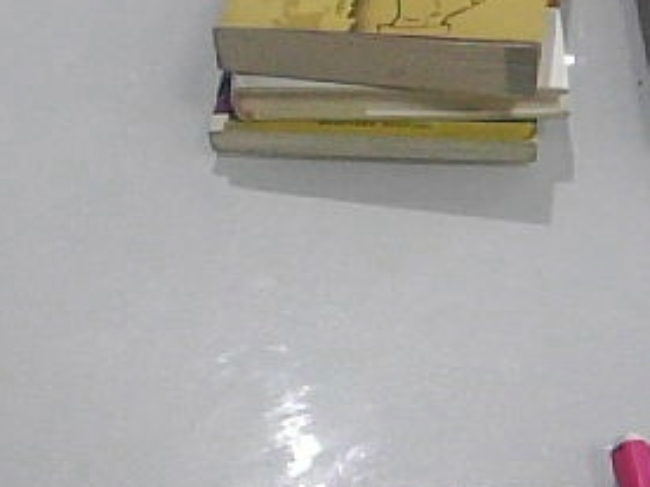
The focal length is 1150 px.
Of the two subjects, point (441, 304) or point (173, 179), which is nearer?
point (441, 304)

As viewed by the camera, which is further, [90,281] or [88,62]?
[88,62]

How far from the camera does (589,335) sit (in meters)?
0.470

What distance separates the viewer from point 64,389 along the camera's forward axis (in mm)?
468

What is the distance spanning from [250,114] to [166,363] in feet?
0.440

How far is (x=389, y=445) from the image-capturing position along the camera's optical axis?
1.440ft

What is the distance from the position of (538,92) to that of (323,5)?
0.341ft

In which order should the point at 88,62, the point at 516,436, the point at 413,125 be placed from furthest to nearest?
1. the point at 88,62
2. the point at 413,125
3. the point at 516,436

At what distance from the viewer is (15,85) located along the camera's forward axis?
1.976 feet

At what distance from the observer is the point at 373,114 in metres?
0.539

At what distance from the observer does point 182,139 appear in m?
0.568

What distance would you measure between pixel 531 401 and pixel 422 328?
5.7 cm

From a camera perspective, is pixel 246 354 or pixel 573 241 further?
pixel 573 241

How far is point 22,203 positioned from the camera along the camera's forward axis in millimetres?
543

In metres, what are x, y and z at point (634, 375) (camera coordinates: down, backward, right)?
(0.053, -0.455, 0.125)

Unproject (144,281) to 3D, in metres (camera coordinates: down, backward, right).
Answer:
(0.017, -0.506, -0.077)

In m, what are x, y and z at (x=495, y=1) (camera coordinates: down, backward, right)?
(-0.108, -0.517, 0.076)

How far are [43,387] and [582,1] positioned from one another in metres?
0.355

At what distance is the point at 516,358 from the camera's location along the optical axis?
46.4cm

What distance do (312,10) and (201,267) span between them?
12.5cm

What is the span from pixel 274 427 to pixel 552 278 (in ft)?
0.452

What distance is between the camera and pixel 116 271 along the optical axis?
0.511 metres

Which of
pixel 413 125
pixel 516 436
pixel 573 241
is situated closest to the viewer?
pixel 516 436
